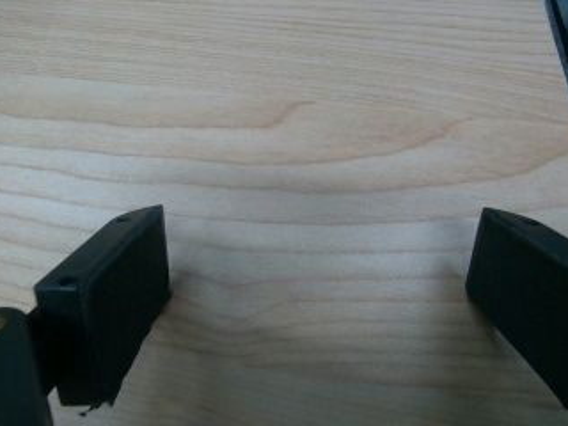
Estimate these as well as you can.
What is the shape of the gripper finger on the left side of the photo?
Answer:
Rectangular and block-like
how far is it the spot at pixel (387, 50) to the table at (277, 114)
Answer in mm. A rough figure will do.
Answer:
about 52 mm
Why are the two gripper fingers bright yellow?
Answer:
The gripper fingers are not bright yellow; they are black.
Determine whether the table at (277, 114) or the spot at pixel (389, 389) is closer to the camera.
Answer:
the spot at pixel (389, 389)
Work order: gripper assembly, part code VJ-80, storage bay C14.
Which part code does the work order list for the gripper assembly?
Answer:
The work order lists the part code VJ-80.
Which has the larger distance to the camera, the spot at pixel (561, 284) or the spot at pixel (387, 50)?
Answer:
the spot at pixel (387, 50)
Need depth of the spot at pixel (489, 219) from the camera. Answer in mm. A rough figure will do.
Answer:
about 84 mm
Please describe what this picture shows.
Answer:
The picture shows two dark gripper fingers held open above a light wooden surface with visible grain, with part of a dark object at the upper right edge.
